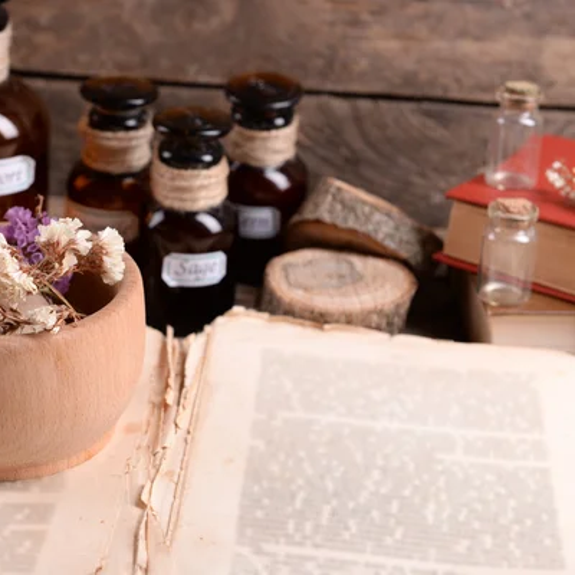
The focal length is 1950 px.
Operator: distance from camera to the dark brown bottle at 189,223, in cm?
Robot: 90.3
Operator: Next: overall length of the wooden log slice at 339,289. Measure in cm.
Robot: 7.0
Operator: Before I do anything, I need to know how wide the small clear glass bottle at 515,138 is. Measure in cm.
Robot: 2.4
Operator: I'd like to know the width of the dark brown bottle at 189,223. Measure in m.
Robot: 0.040
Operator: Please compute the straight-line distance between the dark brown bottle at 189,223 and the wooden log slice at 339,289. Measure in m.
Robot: 0.079
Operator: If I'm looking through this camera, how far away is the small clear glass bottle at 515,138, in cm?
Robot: 97.2
